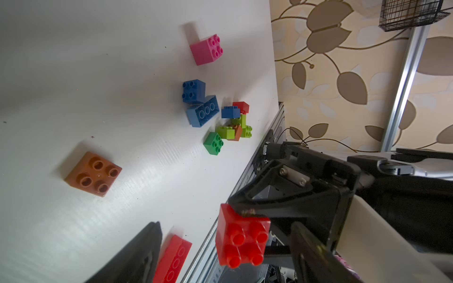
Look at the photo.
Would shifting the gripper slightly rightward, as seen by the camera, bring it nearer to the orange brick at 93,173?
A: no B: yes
A
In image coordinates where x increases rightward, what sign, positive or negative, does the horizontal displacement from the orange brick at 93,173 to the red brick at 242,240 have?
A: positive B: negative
A
